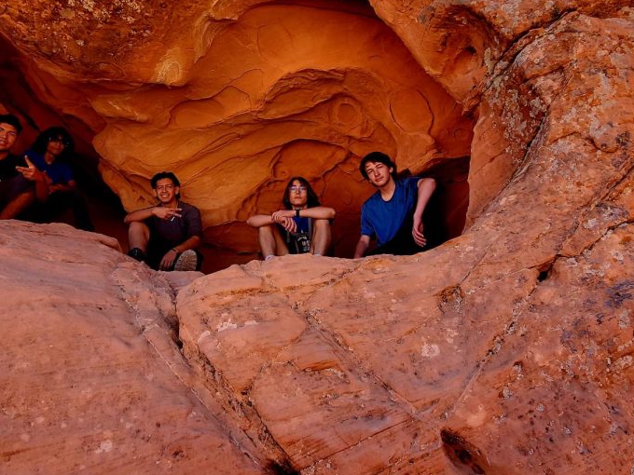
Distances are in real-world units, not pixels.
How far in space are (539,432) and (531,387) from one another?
0.19 m

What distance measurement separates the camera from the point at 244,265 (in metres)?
3.35

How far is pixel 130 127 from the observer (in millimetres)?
5563

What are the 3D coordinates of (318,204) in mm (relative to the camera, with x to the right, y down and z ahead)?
(6, -375, 5989)

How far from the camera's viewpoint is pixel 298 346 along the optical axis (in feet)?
8.82

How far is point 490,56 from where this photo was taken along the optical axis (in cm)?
404

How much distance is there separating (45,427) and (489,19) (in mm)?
3585

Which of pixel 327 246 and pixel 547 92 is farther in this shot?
pixel 327 246

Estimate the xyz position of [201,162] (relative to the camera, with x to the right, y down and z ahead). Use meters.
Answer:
(-1.27, -0.83, 5.96)

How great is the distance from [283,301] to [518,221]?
4.56 feet

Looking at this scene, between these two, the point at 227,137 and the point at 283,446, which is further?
the point at 227,137

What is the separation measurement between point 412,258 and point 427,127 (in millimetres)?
2513

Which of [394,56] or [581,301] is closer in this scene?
[581,301]

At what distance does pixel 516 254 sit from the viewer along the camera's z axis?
3.05m

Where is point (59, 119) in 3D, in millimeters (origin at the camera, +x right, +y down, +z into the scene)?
(-3030, -1388, 6255)

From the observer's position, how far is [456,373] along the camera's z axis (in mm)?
2664

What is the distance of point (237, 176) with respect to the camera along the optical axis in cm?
612

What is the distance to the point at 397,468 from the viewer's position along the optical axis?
93.0 inches

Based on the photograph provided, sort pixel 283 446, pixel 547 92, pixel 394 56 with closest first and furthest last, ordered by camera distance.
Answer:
1. pixel 283 446
2. pixel 547 92
3. pixel 394 56

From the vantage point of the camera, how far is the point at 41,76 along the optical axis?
17.8 ft

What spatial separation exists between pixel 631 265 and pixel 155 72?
390cm

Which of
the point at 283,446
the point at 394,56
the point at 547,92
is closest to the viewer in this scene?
the point at 283,446

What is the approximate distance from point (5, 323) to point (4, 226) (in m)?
1.38
